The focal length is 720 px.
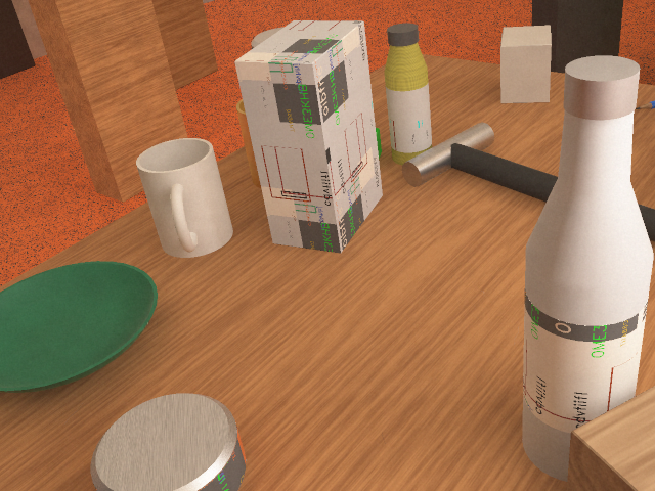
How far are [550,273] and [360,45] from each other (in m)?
0.34

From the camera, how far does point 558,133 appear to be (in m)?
0.76

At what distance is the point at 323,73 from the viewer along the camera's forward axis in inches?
21.78

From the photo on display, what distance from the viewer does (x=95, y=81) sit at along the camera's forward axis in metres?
1.92

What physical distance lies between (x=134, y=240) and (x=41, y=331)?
138 mm

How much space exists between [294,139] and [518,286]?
21.2 cm

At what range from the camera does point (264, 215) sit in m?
0.70

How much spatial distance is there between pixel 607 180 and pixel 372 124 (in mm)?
361

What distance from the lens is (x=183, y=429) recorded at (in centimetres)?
43.0

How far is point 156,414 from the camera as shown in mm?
444

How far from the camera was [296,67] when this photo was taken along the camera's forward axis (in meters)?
0.54

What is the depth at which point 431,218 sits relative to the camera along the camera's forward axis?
655mm

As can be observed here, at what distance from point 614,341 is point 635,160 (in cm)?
40.8

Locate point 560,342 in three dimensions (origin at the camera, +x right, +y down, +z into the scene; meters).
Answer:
(0.115, 0.048, 0.351)

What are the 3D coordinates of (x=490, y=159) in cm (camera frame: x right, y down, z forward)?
(15.6, -8.2, 68.2)

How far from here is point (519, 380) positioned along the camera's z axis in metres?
0.47

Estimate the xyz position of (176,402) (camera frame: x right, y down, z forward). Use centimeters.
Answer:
(-9.3, 9.7, 45.0)
